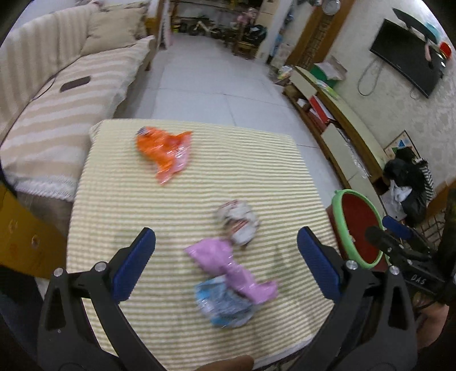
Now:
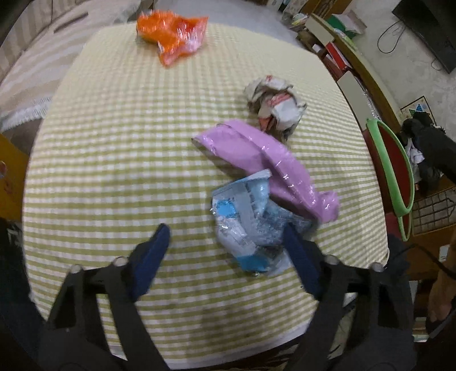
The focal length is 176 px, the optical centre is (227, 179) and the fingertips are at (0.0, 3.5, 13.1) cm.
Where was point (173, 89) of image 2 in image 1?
[169, 209]
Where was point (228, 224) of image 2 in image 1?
[204, 302]
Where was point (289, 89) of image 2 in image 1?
[247, 216]
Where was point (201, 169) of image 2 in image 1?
[191, 268]
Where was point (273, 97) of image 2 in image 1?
[235, 223]
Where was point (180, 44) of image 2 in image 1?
[171, 165]
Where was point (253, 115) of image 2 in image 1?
[224, 230]
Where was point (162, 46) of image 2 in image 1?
[157, 165]
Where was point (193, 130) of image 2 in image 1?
[184, 243]
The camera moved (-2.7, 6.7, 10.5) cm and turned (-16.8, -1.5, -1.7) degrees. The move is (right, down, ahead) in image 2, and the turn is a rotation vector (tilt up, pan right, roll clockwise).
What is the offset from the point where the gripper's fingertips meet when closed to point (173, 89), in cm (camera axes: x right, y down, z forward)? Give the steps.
In image 1: (169, 209)
Lens distortion: too large to triangulate
Estimated depth ≈ 17.5 cm
Right of the camera ≈ -6.2 cm
Down from the camera ≈ -10.2 cm
From the fingertips = (right, down, depth) - fingertips = (-6.2, -10.2, 17.5) - (0.0, 3.5, 13.1) = (-6.2, -13.7, 4.4) cm
Between the fingers? no
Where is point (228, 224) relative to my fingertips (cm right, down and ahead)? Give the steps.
In image 1: (204, 302)
Lens distortion: too large to triangulate
Estimated depth ≈ 11.5 cm
Right of the camera ≈ 0.1 cm
Down from the camera ≈ 3.1 cm
From the fingertips = (right, down, depth) - fingertips = (0.1, 3.1, 11.5) - (0.0, 3.5, 13.1) = (0.1, -0.4, -1.6) cm
Between the fingers? yes
